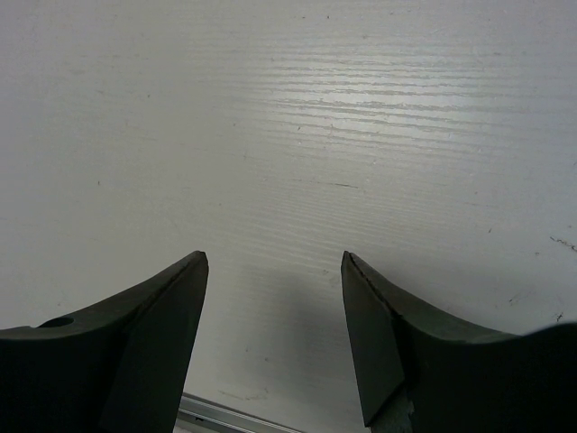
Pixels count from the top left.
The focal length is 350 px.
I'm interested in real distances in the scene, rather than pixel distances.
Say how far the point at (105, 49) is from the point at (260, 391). 24.9 cm.
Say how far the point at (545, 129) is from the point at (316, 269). 13.5 cm.
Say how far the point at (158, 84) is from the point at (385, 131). 14.7 cm.
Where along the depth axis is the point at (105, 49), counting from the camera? 23.7 cm.
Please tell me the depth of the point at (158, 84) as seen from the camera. 22.7 cm.
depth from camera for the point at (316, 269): 20.7 cm.
